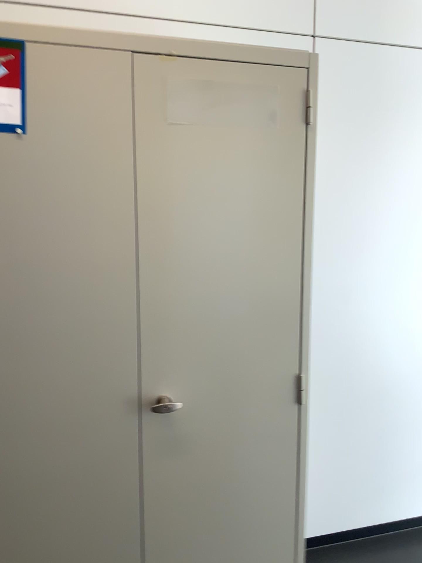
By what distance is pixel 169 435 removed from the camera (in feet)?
4.27

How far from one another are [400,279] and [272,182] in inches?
40.2

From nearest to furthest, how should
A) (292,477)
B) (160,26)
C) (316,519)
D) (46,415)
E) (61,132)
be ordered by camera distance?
(61,132) → (46,415) → (292,477) → (160,26) → (316,519)

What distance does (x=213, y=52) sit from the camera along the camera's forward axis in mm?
1198

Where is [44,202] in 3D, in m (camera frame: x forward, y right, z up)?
(1.13, -0.41, 0.19)

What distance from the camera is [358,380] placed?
6.68 feet

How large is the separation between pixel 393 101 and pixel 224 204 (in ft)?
3.61

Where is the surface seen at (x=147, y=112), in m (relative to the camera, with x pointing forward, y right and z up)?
(1.17, -0.16, 0.42)

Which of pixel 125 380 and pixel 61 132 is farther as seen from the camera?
pixel 125 380

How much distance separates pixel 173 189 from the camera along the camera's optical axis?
1214mm

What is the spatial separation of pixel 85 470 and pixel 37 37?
109 cm

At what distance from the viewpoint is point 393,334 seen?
6.76ft

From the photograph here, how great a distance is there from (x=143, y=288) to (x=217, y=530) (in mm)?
753

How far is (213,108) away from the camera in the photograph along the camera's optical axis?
1.22 m

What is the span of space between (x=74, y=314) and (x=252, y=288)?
481 mm

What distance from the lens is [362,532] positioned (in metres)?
2.14

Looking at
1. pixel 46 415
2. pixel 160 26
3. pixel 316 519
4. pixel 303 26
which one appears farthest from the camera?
pixel 316 519

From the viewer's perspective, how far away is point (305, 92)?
127 centimetres

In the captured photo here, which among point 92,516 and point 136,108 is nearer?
point 136,108

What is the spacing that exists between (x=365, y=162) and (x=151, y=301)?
1.16 m

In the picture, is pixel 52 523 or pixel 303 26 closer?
pixel 52 523

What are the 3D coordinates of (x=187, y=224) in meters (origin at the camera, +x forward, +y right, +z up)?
(1.24, -0.07, 0.15)

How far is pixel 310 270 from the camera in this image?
1.39 m
